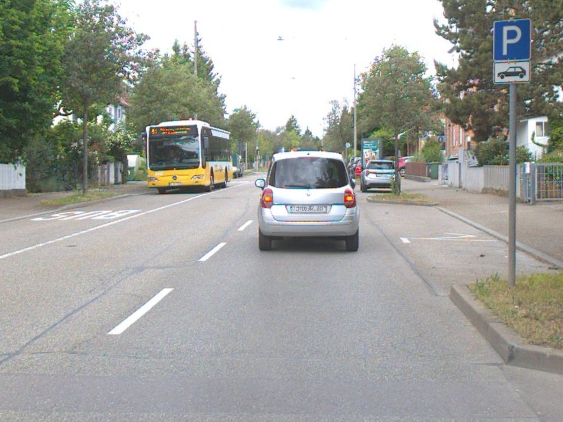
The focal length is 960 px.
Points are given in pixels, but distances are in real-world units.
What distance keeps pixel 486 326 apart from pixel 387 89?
25.2 meters

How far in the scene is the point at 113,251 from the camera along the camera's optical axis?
15220mm

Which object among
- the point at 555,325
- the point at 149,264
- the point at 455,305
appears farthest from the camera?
the point at 149,264

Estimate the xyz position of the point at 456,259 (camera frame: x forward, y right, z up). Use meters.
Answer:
(14.30, 2.61, -0.67)

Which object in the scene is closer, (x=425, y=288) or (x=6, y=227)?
(x=425, y=288)

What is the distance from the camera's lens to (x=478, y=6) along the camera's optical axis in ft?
129

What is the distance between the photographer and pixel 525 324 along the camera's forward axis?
7.78 m

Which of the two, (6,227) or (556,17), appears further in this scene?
(556,17)

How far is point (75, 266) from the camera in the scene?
13431 millimetres

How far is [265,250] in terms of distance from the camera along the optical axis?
50.1 feet

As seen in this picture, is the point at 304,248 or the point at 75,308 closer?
the point at 75,308

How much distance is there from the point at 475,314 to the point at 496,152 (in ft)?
99.3

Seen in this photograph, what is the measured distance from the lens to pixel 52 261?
14112mm

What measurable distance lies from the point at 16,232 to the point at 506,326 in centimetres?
1400

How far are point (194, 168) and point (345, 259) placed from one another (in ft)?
93.0

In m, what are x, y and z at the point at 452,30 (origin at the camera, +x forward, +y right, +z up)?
(41.82, 7.54, 7.56)

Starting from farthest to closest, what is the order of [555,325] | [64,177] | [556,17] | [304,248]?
[64,177] → [556,17] → [304,248] → [555,325]

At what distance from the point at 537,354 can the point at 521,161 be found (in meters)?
25.2

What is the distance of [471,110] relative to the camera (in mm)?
40843

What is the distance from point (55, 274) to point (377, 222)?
10450mm

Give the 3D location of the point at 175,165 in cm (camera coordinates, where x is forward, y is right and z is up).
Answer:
(4191, -464, 192)

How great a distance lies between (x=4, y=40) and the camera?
28.0 m

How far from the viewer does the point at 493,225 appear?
21100 mm
